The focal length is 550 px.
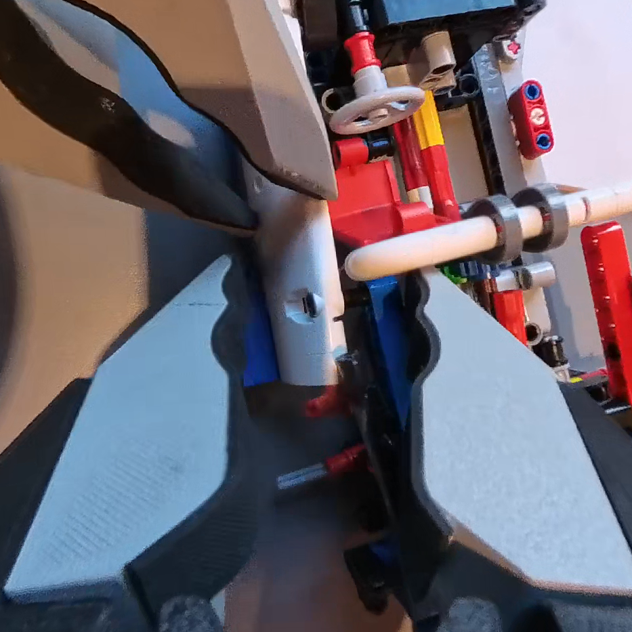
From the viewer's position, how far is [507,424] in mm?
84

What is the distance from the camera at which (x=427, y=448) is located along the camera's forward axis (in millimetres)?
80

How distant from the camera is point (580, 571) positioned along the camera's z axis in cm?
6.4

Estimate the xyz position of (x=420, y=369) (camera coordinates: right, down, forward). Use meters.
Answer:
(0.021, 0.011, 0.111)

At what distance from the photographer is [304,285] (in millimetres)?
135

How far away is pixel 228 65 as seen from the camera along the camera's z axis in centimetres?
9.1

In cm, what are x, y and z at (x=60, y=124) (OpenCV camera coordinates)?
(-4.7, -3.5, 10.2)

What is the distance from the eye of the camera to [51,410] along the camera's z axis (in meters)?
0.087

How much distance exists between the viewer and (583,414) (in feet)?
0.283

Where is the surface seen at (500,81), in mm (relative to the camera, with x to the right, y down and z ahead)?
(61, -77, 178)

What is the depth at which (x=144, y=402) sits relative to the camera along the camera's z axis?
89mm

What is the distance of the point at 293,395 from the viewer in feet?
0.577
